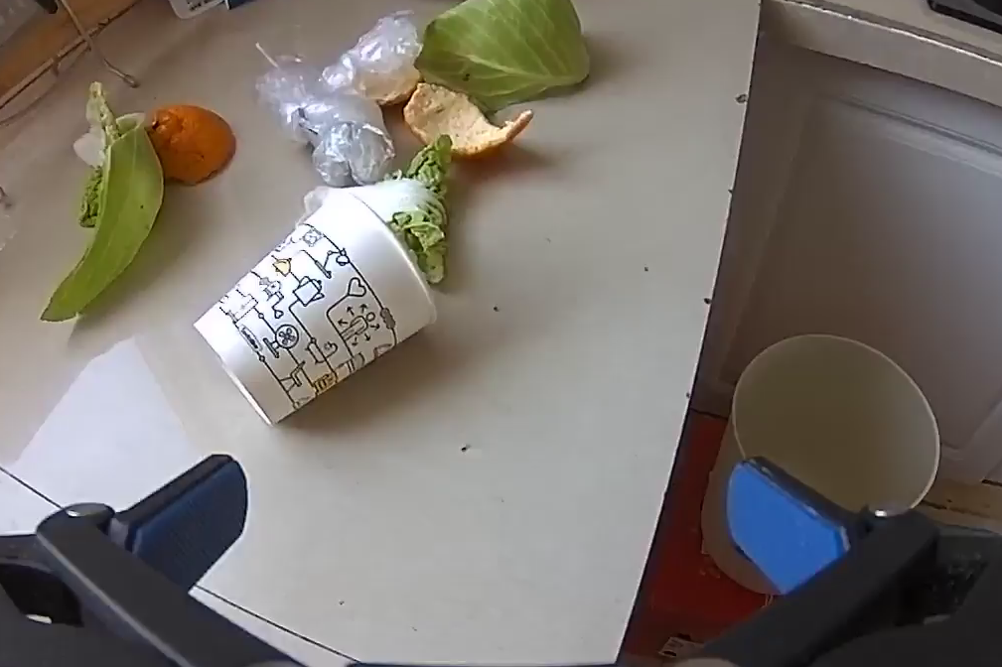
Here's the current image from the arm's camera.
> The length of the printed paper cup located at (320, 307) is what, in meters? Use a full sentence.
From one end to the other, the printed paper cup located at (320, 307) is roughly 0.084 meters.
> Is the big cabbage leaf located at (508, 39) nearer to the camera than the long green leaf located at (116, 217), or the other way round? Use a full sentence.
Of the long green leaf located at (116, 217) and the big cabbage leaf located at (508, 39), the camera is closer to the long green leaf.
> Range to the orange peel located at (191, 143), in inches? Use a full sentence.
The orange peel located at (191, 143) appears at a camera distance of 16.4 inches.
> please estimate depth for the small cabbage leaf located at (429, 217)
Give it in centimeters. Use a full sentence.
The z-distance from the camera to the small cabbage leaf located at (429, 217) is 36.6 centimeters.
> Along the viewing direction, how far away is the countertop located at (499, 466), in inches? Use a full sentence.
The distance between the lens and the countertop located at (499, 466) is 11.6 inches.
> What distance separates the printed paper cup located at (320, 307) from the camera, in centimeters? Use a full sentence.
The estimated depth of the printed paper cup located at (320, 307) from the camera is 28.0 centimeters.
